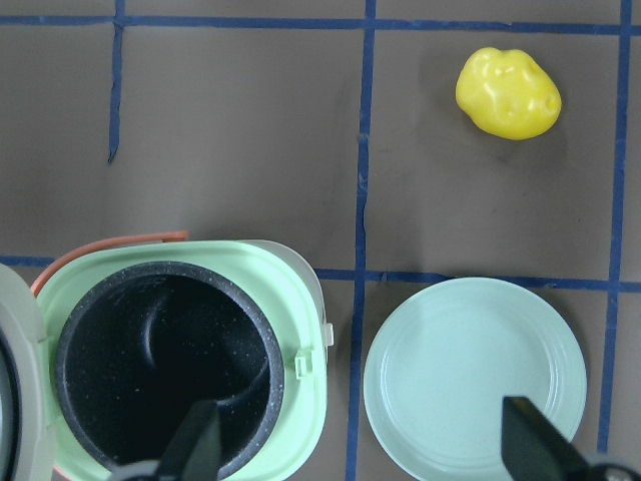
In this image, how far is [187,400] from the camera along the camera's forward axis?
1.255 feet

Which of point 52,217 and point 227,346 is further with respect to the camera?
point 52,217

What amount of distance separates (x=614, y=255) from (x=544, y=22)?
0.227 metres

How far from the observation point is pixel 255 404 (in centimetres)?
35.5

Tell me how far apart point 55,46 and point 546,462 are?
0.526m

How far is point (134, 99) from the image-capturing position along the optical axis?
1.478 feet

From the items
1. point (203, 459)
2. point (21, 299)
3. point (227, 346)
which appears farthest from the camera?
point (227, 346)

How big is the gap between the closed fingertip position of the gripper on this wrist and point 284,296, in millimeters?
133

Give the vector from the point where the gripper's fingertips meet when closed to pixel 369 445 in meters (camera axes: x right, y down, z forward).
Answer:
(0.030, 0.142, 0.289)

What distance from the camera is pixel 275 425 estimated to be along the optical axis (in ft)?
0.946

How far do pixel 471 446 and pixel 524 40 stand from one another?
0.384 metres

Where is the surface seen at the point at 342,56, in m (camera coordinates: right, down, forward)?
(0.015, -0.172, 0.440)

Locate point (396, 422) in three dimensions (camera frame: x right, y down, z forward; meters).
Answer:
(0.065, 0.173, 0.432)

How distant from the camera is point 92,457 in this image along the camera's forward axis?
11.24 inches

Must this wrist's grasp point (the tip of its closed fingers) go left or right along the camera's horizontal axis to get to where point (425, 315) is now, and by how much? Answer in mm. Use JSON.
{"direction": "right", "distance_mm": 80}

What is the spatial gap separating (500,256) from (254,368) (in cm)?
24.7

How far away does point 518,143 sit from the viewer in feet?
1.423

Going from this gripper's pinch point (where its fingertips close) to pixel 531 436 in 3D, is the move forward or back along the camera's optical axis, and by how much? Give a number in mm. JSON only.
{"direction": "back", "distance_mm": 33}

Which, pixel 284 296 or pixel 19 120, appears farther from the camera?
pixel 19 120

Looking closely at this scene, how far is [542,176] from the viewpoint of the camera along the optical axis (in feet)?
1.422

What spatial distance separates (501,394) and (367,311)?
0.147 meters

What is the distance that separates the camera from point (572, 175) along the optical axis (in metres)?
0.432

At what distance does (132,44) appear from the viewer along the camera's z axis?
449 mm

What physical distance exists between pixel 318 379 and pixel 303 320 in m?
0.039

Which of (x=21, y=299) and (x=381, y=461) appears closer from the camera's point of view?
(x=21, y=299)

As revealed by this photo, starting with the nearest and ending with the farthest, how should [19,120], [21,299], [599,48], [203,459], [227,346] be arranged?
1. [203,459]
2. [21,299]
3. [227,346]
4. [599,48]
5. [19,120]

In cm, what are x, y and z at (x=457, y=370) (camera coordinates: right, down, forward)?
(12.3, 12.5, 43.4)
